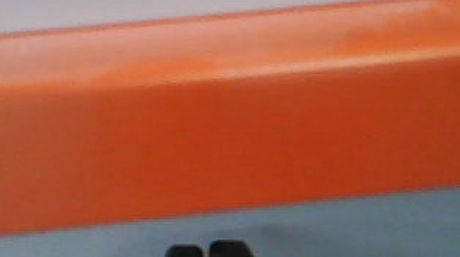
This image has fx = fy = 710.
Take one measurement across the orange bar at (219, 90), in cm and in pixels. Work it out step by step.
Actual size: about 2.9 cm
Endpoints: (213, 17), (231, 208)
Size in pixels = sqrt((231 - 213)^2 + (208 - 17)^2) = 192 px
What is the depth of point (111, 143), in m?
0.10
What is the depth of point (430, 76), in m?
0.10
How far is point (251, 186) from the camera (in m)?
0.10
